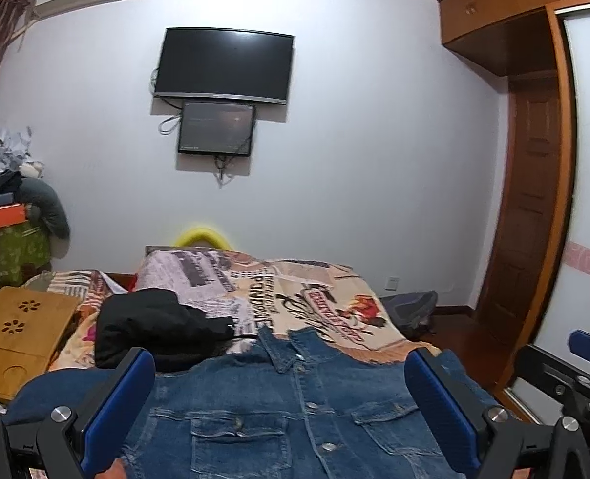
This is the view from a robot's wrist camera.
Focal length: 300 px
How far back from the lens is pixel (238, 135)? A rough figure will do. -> From the viewpoint of this photo, pixel (238, 135) is 150 cm away.
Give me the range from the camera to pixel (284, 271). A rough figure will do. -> Pixel (284, 271) lies at roughly 96 cm from the camera.
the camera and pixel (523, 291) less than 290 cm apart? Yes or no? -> Yes
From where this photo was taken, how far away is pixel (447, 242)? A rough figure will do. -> Pixel (447, 242) lies at roughly 202 cm from the camera.
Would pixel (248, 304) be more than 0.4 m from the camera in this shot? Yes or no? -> Yes
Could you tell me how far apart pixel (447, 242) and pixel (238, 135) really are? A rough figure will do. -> In the real scene, pixel (447, 242) and pixel (238, 135) are separated by 161 cm, point to point.
